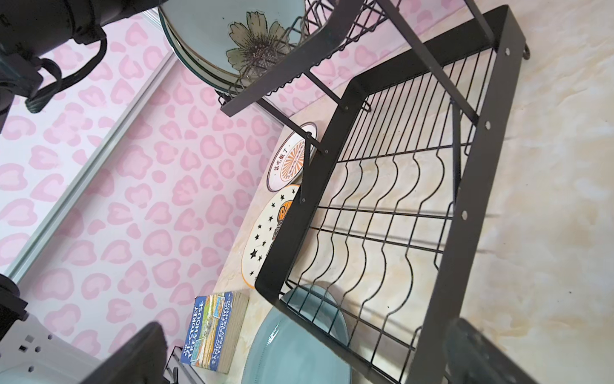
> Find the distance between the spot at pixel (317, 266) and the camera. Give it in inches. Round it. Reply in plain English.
The z-distance from the camera to the spot at pixel (317, 266) is 19 inches.
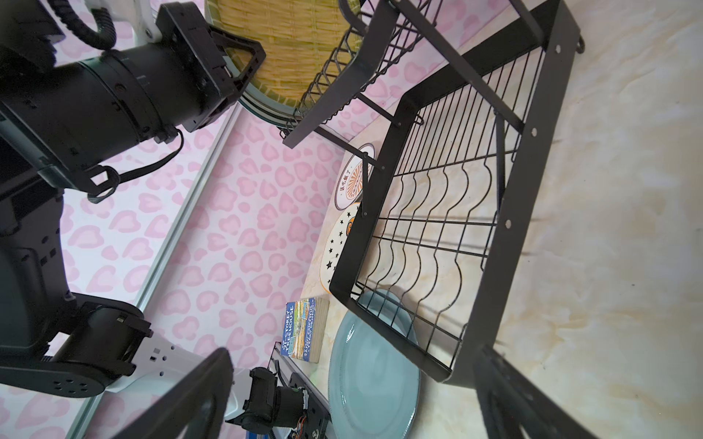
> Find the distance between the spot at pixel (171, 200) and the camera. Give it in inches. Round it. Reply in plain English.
The z-distance from the camera to the spot at pixel (171, 200) is 28 inches.
